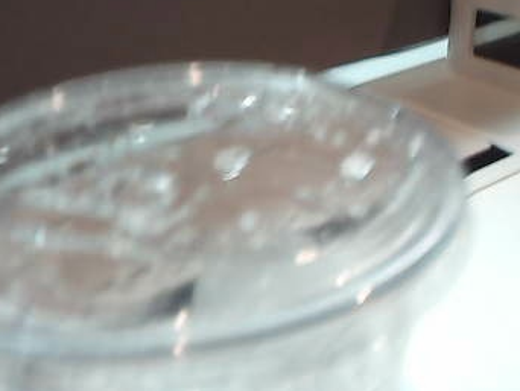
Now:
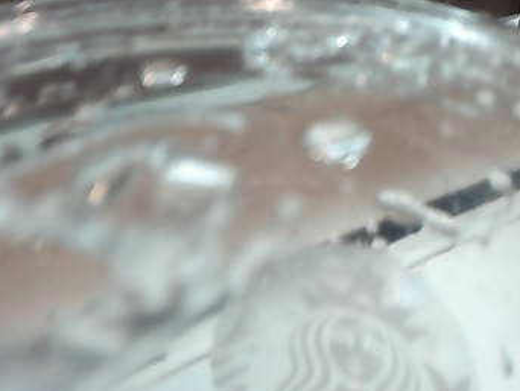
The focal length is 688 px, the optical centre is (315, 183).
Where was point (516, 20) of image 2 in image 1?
[444, 42]
